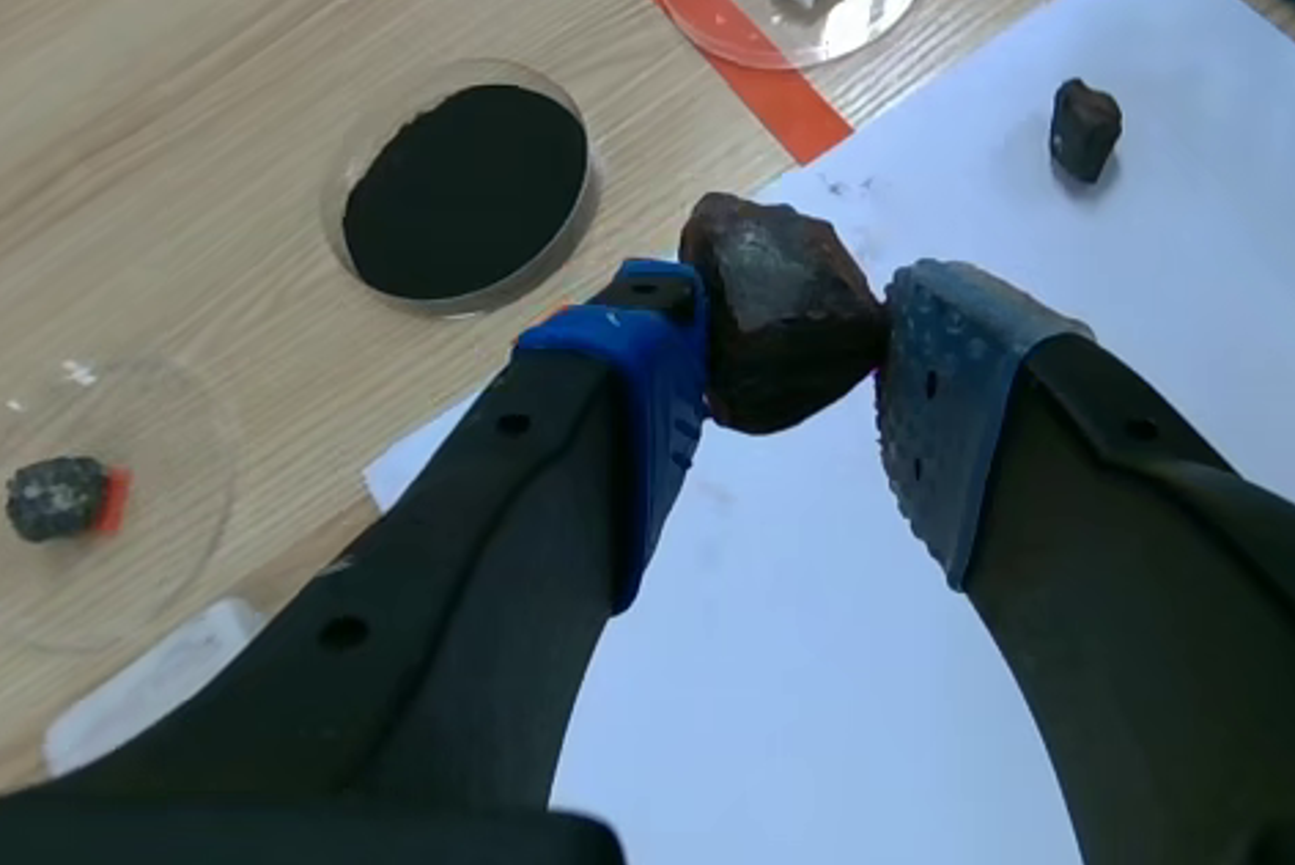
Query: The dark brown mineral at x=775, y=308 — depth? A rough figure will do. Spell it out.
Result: five inches
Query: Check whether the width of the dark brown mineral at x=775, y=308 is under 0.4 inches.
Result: no
